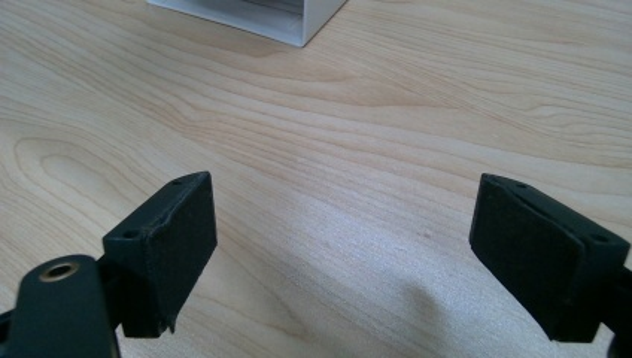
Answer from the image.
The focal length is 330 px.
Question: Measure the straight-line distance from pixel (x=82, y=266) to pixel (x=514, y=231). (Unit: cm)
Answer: 9.5 centimetres

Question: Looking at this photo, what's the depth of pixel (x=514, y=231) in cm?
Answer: 7.9 centimetres

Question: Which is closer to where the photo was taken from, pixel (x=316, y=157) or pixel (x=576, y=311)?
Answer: pixel (x=576, y=311)

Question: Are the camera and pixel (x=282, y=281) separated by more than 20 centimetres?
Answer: no

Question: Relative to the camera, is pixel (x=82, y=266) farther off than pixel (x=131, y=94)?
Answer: no

